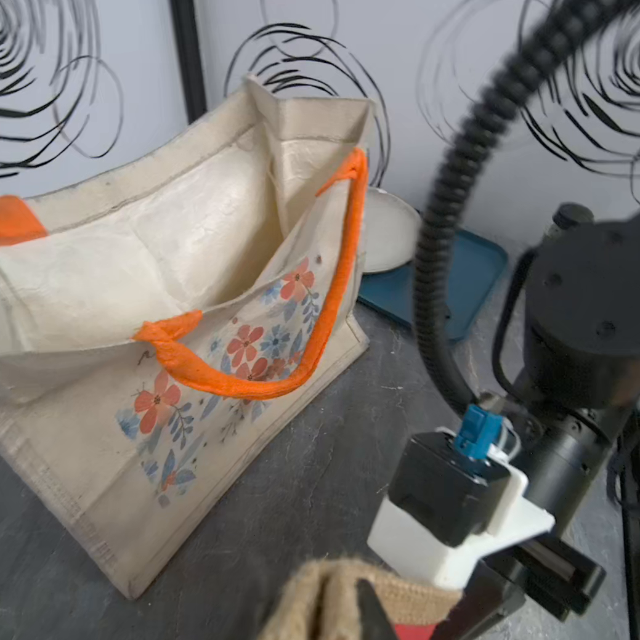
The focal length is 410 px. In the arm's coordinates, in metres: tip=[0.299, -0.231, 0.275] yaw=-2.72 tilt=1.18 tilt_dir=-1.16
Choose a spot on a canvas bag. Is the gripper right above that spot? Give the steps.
Canvas bag: pixel (141, 291)
Going straight down, the gripper lands at: (312, 592)
Offset right in the picture ≈ -0.134 m
Offset up in the picture ≈ 0.233 m
Picture right, in the arm's axes = (cos(yaw), sin(yaw)) = (cos(-2.72), sin(-2.72)) = (-0.912, -0.409)
Picture up, in the arm's axes = (-sin(yaw), cos(yaw)) = (0.409, -0.912)
Move = offset right × picture right + offset up × picture up = -0.134 × (-0.912, -0.409) + 0.233 × (0.409, -0.912) = (0.218, -0.158) m
New position = tip + move = (0.299, -0.231) + (0.218, -0.158) = (0.517, -0.389) m
Length of the move = √(0.218² + (-0.158)²) = 0.269 m
Lined up (within 0.02 m)? 0.269 ≥ 0.02, so no
